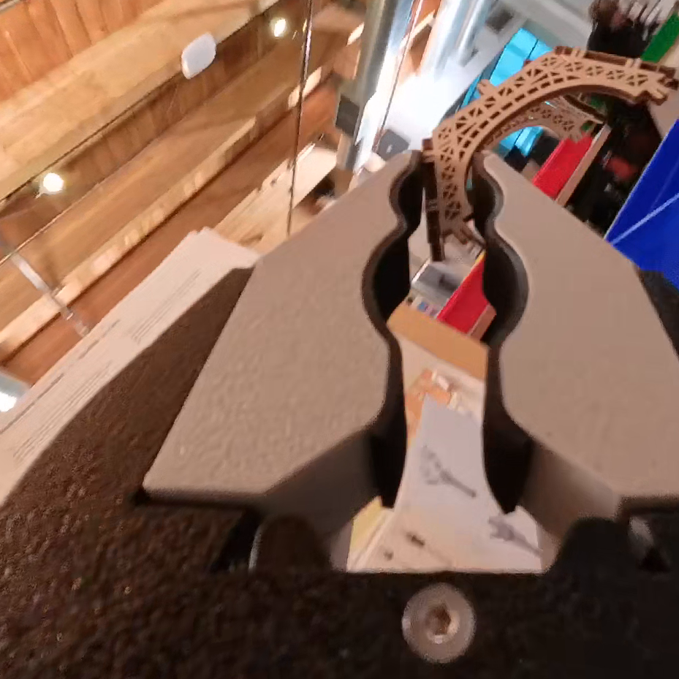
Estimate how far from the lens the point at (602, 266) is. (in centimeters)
About 9.1 cm from the camera.
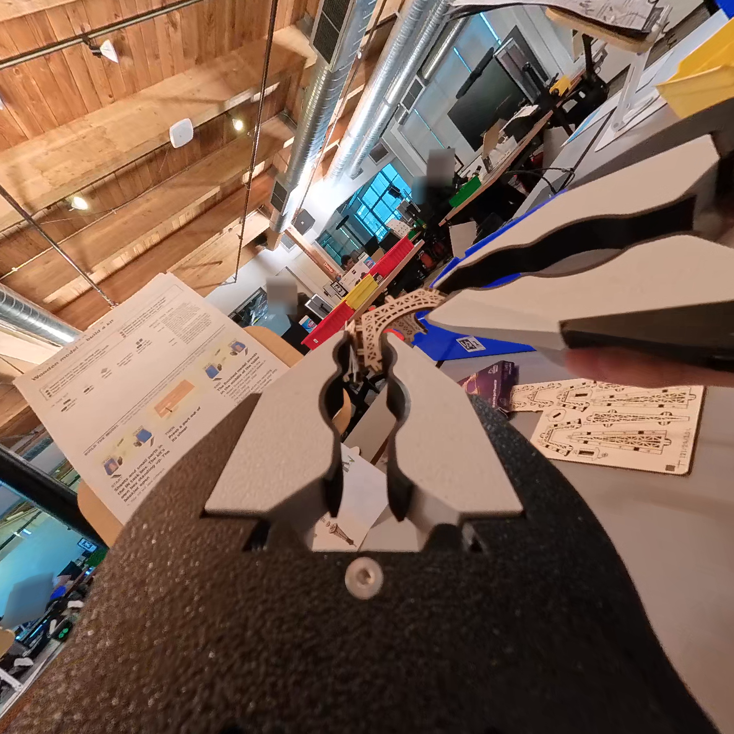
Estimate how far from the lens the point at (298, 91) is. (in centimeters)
About 444.3 cm from the camera.
